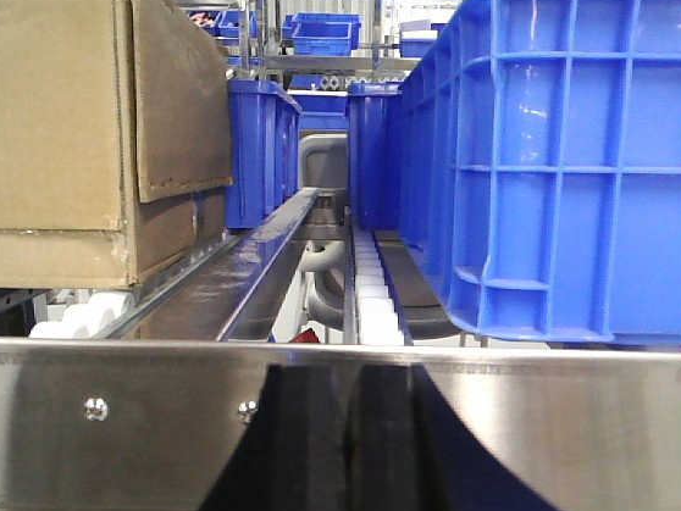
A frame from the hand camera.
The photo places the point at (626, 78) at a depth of 26.8 centimeters.
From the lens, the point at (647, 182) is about 28.1 centimeters away.
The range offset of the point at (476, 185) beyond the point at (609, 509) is 6.8 centimeters.
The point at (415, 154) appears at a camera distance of 57.4 centimeters.
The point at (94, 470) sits 24.1 centimeters from the camera.
